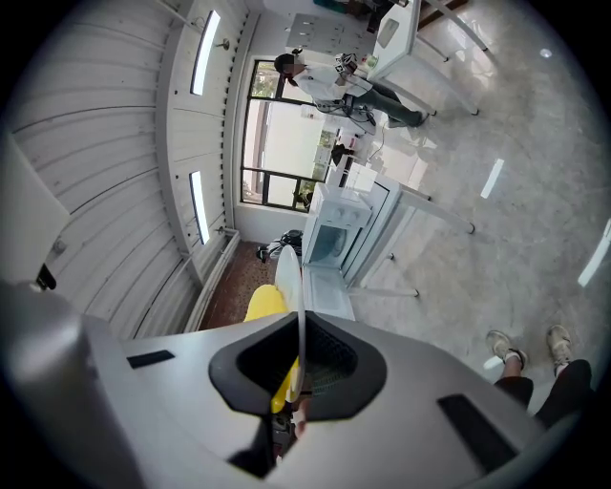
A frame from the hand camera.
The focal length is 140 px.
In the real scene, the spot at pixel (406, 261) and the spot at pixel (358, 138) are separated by 2.54 m, point to point.
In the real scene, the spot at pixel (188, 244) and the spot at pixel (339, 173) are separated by 3.22 m, point to point.
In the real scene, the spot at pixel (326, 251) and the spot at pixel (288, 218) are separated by 3.02 m, point to point.
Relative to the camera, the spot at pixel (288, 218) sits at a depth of 3.87 m.
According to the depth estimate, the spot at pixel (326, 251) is 1.00 m from the camera.
